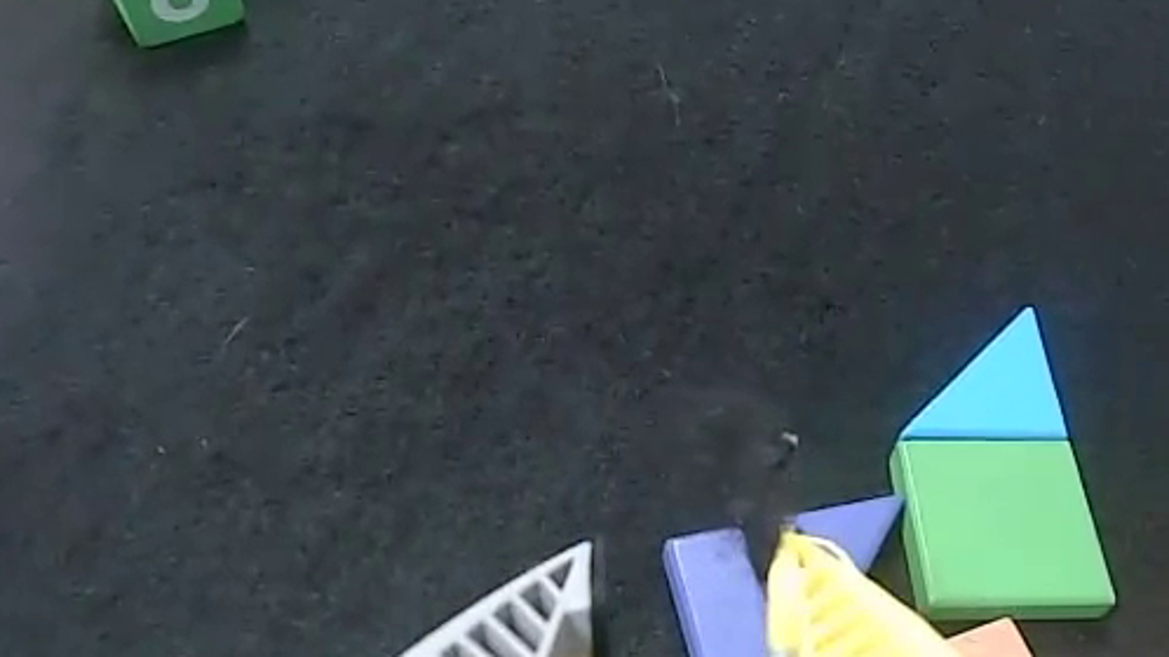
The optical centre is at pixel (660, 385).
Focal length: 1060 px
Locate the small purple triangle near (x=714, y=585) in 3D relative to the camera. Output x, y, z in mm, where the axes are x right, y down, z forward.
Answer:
(9, 35, 185)
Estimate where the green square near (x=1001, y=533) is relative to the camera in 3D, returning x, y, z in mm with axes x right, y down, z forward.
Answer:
(62, 27, 194)
